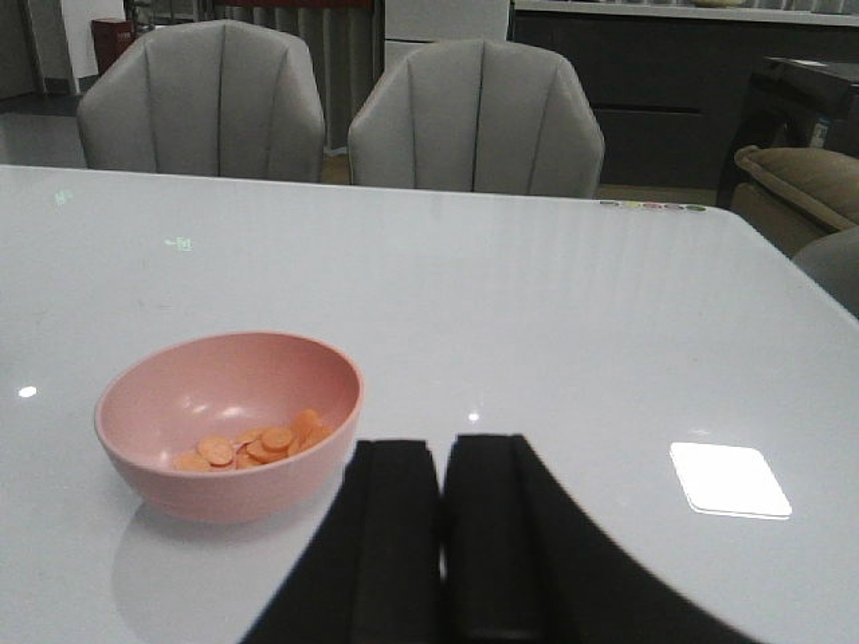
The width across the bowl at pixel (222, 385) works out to 12.3 centimeters.
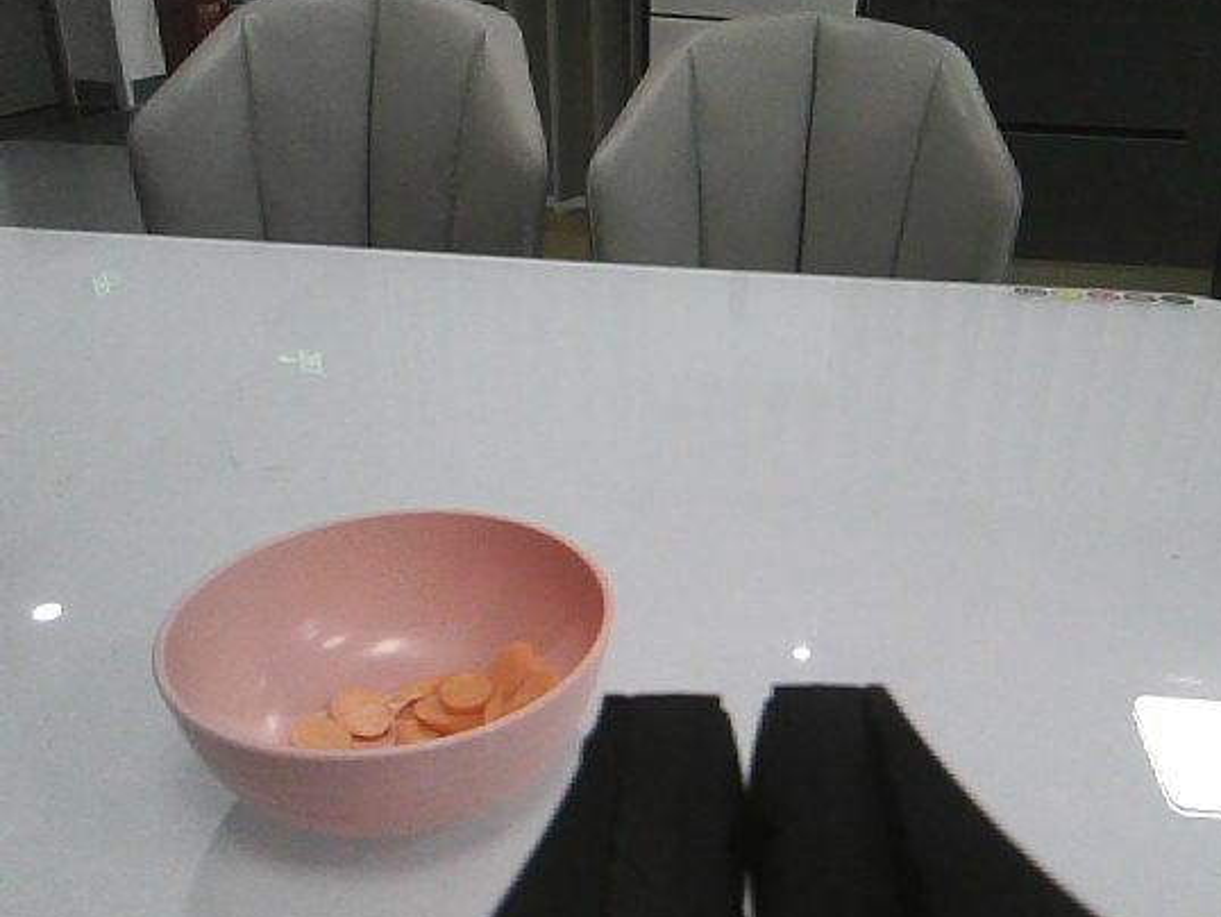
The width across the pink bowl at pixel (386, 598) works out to 12.2 centimeters.
